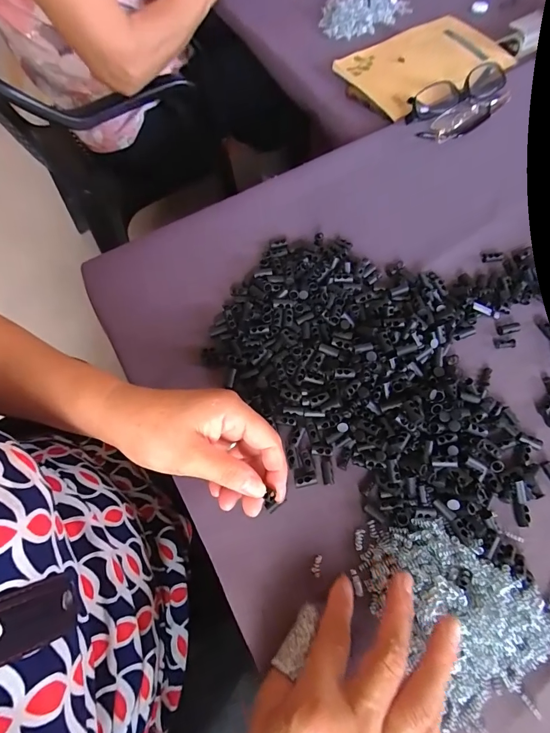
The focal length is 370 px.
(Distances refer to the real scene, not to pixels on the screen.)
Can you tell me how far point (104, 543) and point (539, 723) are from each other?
31.9 centimetres

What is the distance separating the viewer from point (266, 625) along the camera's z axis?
0.873ft

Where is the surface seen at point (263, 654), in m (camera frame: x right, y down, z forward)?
(-0.008, 0.199, 0.256)

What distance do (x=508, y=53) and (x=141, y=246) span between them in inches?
22.69

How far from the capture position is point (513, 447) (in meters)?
0.31

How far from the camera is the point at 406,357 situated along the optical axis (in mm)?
325

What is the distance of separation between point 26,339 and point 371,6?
2.248 feet

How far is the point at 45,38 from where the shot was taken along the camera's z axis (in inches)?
20.46

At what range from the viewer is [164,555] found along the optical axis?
34.6 cm

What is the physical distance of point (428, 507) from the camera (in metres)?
0.29

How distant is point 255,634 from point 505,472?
22.8 centimetres

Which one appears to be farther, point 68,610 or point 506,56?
point 506,56

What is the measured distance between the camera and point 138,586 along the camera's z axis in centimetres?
28.4

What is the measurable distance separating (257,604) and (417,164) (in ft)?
1.54

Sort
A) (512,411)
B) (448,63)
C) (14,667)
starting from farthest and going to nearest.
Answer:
1. (448,63)
2. (512,411)
3. (14,667)

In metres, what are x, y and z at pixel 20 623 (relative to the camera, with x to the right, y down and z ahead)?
(-0.123, 0.124, 0.179)

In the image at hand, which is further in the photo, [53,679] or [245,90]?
[245,90]

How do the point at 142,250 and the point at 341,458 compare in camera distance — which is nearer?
the point at 341,458

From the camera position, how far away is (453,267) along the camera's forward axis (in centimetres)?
38.2

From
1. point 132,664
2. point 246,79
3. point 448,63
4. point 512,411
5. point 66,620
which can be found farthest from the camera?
point 246,79

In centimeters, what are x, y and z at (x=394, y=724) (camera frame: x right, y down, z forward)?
(6.4, 19.3, 20.1)

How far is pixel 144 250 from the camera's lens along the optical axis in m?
0.39

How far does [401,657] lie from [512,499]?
6.05 inches
